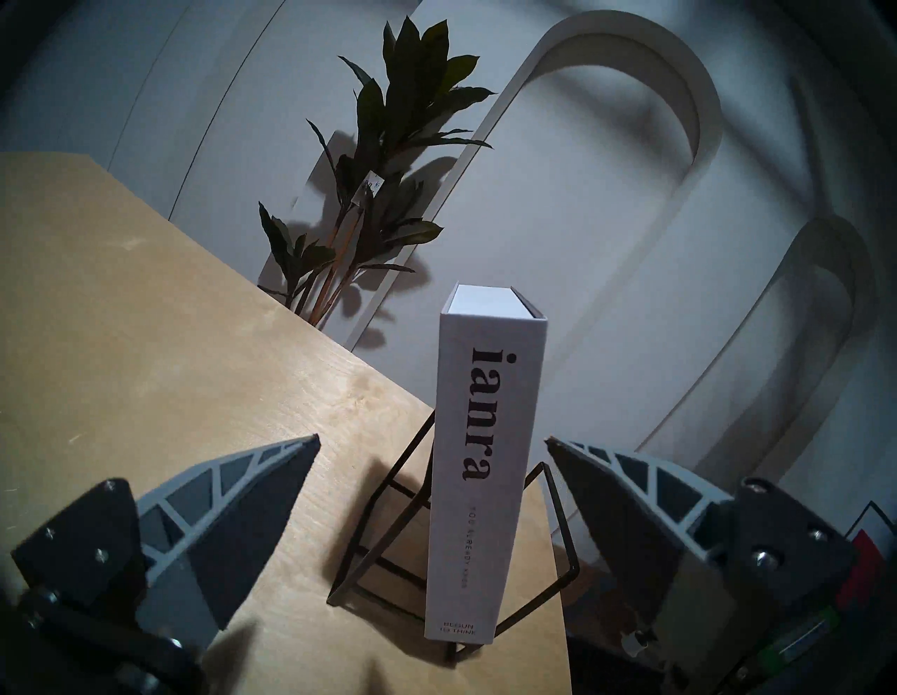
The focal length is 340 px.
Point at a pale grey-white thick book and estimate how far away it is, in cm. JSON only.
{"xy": [493, 331], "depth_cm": 14.4}
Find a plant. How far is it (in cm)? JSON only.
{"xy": [397, 124], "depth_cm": 102.3}
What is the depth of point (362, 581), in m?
0.25
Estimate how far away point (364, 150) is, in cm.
104.4
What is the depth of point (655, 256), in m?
1.22
